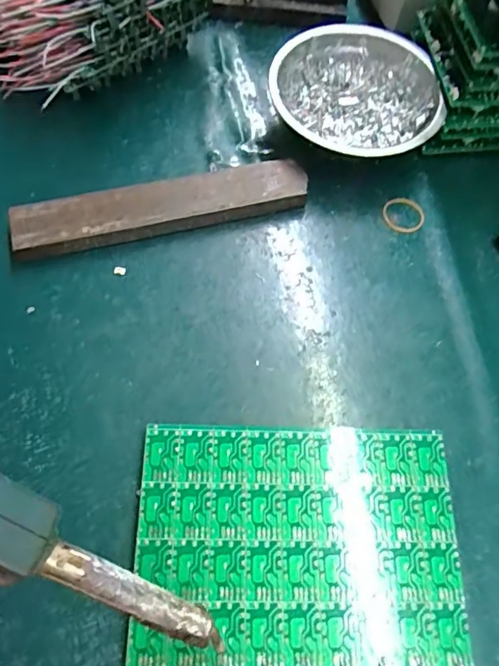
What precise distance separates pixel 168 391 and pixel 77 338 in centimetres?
6.9

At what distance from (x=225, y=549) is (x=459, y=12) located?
38.3 centimetres

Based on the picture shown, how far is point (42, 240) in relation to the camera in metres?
0.331

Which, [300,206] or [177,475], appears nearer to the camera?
[177,475]

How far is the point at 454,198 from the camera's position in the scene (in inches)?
14.86

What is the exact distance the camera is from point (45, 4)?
1.098 feet

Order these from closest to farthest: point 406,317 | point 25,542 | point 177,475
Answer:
point 25,542
point 177,475
point 406,317

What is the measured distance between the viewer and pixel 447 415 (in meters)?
0.309

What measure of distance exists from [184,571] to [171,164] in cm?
27.9

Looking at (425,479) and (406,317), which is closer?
(425,479)

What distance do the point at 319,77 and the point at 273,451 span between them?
301mm

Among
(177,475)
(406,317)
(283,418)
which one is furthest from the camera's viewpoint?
(406,317)

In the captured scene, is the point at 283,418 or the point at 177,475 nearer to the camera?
the point at 177,475

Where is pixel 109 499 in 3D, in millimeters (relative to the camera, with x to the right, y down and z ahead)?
(-78, 93, 282)

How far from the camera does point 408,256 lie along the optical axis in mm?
354

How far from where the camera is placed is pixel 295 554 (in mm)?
262

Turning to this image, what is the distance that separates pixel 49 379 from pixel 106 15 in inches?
9.84

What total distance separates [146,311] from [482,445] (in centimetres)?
22.5

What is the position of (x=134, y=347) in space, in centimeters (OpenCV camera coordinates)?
(-7.3, 0.9, 32.0)

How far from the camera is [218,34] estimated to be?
1.423 ft

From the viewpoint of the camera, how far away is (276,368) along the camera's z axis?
1.043 feet

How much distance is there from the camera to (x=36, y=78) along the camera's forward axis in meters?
0.374

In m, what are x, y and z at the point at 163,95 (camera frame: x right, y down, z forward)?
(-0.070, -0.192, 0.409)
